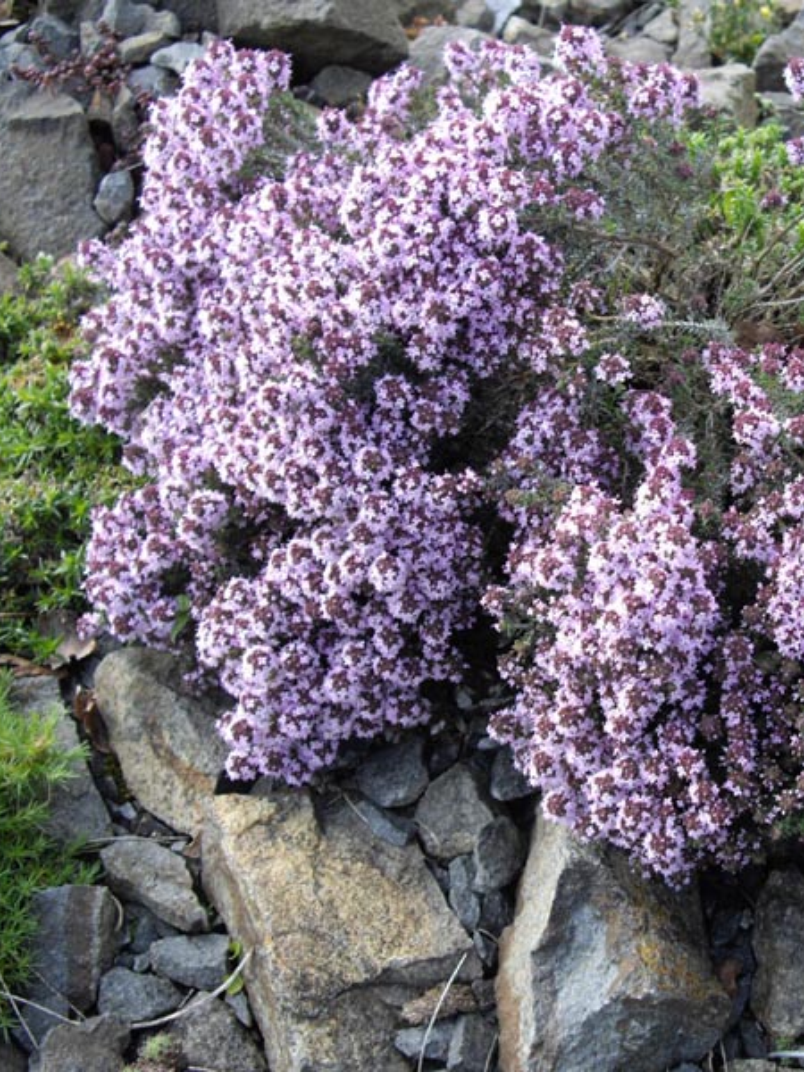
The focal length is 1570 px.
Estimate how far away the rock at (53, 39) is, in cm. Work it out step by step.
Opposite edges: (29, 36), (78, 36)
Physical size: about 4.2 cm
Apparent size = 78 - 29 = 49 px
Depth = focal length * physical size / apparent size = 1570 * 4.2 / 49 = 134.6 cm
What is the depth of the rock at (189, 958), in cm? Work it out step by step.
Opposite edges: (148, 961), (229, 961)
Physical size: about 4.4 cm
Apparent size = 229 - 148 = 81 px
Depth = focal length * physical size / apparent size = 1570 * 4.4 / 81 = 85.3 cm
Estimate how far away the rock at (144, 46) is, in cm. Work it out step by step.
Opposite edges: (119, 55), (170, 39)
Physical size: about 4.5 cm
Apparent size = sqrt((170 - 119)^2 + (55 - 39)^2) = 53 px
Depth = focal length * physical size / apparent size = 1570 * 4.5 / 53 = 133.3 cm
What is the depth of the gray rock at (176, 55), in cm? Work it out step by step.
Opposite edges: (151, 54), (202, 54)
Physical size: about 4.2 cm
Apparent size = 202 - 151 = 51 px
Depth = focal length * physical size / apparent size = 1570 * 4.2 / 51 = 129.3 cm
